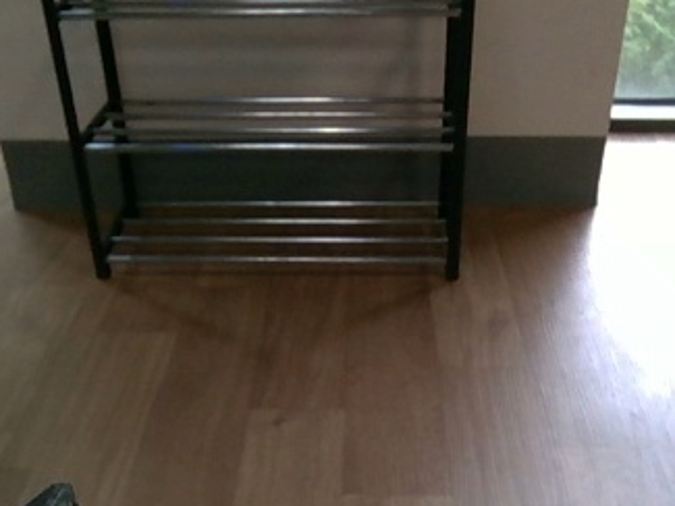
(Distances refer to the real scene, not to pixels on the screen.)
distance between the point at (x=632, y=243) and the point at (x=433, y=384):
49.4 centimetres
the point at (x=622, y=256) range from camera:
122.8 centimetres
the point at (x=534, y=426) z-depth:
87.8 centimetres
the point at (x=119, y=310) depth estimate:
109.3 centimetres
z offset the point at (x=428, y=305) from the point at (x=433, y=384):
15.9 centimetres
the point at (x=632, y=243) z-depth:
126.2 centimetres
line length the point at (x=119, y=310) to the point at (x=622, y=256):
72.7 centimetres
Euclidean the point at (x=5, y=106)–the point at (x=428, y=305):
75.1 centimetres
